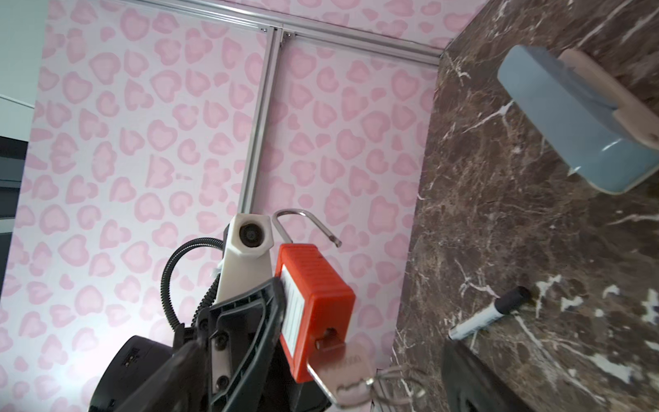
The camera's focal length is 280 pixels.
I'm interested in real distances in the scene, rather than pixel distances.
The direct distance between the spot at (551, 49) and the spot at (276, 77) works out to 543 mm.
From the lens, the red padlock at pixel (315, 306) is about 107 mm away.
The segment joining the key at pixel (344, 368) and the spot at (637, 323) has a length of 223 mm.
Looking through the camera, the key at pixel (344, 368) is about 103 mm away.
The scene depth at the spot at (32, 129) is 643 mm.
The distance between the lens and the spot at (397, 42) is 650 mm.
